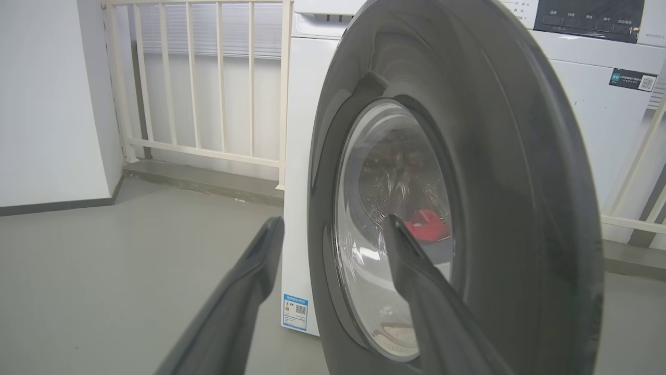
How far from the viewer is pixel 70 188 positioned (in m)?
1.130

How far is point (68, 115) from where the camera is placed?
3.415 ft

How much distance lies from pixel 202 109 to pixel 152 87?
292 mm

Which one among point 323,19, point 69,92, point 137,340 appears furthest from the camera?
point 69,92

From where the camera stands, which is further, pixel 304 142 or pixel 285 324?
pixel 285 324

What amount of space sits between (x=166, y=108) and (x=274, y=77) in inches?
25.00

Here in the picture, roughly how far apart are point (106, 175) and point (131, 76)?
525 millimetres

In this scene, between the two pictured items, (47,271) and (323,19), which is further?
(47,271)

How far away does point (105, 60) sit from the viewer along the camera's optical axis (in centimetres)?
117.7

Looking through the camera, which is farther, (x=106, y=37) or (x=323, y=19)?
(x=106, y=37)

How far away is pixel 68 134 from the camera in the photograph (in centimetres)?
106.3

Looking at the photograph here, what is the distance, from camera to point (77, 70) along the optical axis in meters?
1.001

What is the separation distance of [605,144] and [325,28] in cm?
48.6

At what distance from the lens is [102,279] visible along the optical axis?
76.0 centimetres

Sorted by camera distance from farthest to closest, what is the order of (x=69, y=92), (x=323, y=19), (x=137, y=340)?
(x=69, y=92), (x=137, y=340), (x=323, y=19)

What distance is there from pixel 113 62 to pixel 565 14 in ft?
5.599

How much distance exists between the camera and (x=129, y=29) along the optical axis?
120.5 cm

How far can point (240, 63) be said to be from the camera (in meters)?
1.180

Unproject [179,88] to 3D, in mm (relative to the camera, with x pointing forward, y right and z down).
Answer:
(1278, -778, -477)

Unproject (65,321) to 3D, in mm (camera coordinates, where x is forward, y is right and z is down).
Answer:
(611, -679, 353)

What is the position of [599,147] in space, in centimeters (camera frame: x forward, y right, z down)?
(38.9, 42.2, -5.6)

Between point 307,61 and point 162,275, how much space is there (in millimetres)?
797

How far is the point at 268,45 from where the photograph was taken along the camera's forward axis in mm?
1122
